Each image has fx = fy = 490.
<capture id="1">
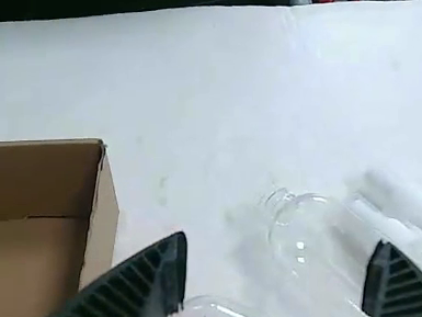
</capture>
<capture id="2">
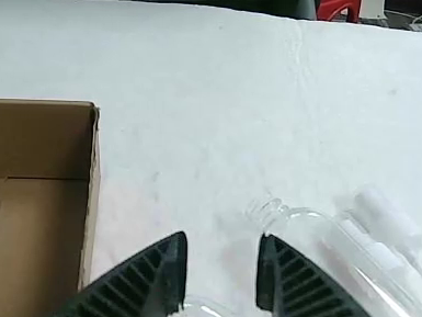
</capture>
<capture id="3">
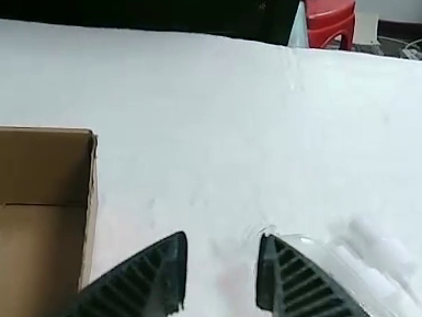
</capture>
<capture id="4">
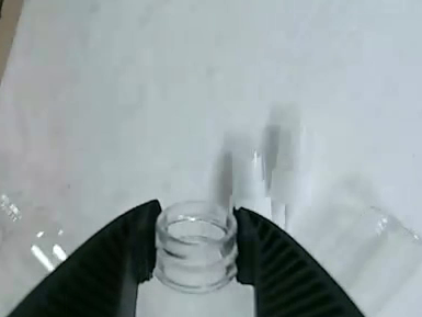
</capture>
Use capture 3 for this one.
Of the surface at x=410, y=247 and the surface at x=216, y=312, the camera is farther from the surface at x=410, y=247.
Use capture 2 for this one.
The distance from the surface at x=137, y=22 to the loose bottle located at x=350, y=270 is 10.5 inches.
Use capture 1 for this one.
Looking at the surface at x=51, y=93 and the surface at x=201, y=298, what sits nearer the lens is the surface at x=201, y=298.
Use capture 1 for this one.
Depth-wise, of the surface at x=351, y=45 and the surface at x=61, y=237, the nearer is the surface at x=61, y=237.
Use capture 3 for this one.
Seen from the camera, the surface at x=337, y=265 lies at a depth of 10.5 inches.
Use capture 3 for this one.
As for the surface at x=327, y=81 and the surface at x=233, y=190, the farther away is the surface at x=327, y=81.
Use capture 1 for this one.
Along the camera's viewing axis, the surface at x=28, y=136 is 12.9 inches out.
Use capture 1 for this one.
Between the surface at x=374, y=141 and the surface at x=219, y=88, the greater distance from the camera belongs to the surface at x=219, y=88.
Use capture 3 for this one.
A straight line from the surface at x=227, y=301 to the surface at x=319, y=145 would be 5.6 inches long.
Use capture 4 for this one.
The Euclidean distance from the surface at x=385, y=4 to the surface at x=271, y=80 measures 3.0 inches.
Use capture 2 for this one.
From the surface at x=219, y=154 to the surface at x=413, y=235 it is 4.7 inches.
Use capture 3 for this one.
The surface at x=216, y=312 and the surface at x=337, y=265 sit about 2.9 inches from each other.
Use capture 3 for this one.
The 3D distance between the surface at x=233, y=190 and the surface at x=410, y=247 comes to 4.2 inches.
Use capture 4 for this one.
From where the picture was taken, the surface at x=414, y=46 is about 10.9 inches away.
